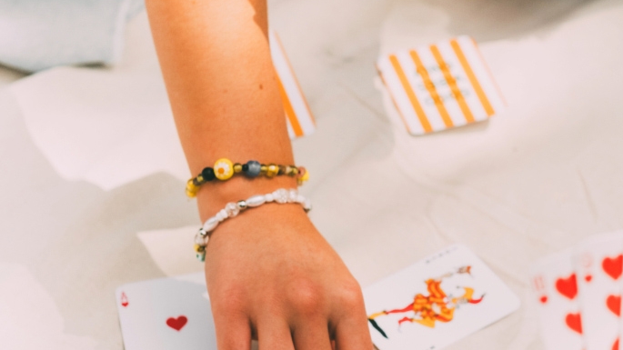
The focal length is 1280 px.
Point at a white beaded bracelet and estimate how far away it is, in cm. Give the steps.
Location: (241, 208)
Opposite edges: (195, 235), (302, 188)
Size in the image = sqrt((302 - 195)^2 + (235 - 188)^2) = 117 px
True size ≈ 6.1 cm
Depth = focal length * true size / size in the image = 1280 * 6.1 / 117 = 66.7 cm
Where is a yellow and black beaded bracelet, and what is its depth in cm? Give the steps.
Location: (244, 170)
Opposite edges: (186, 182), (305, 168)
Size in the image = sqrt((305 - 186)^2 + (182 - 168)^2) = 120 px
True size ≈ 6.3 cm
Depth = focal length * true size / size in the image = 1280 * 6.3 / 120 = 67.2 cm
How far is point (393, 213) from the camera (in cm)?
80.5
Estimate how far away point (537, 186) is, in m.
0.819
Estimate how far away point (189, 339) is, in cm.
72.8
